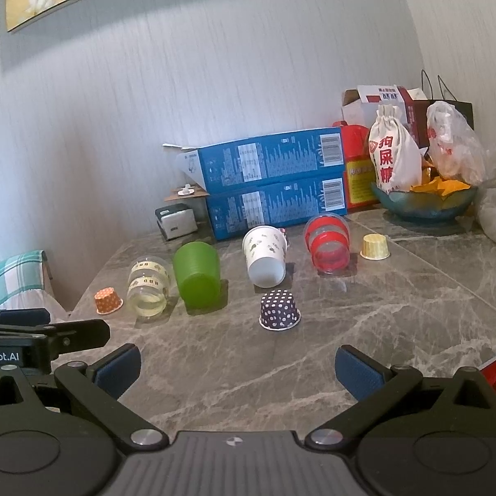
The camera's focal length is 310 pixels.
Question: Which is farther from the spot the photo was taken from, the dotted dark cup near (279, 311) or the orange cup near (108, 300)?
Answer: the orange cup

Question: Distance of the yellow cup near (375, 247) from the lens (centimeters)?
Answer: 42.3 cm

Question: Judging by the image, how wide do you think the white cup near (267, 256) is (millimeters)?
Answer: 56 mm

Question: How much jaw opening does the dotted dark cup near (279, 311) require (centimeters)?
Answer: 4.3 cm

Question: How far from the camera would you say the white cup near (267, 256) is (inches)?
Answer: 15.7 in

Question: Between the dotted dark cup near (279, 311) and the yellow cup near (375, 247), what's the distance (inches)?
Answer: 7.9 in

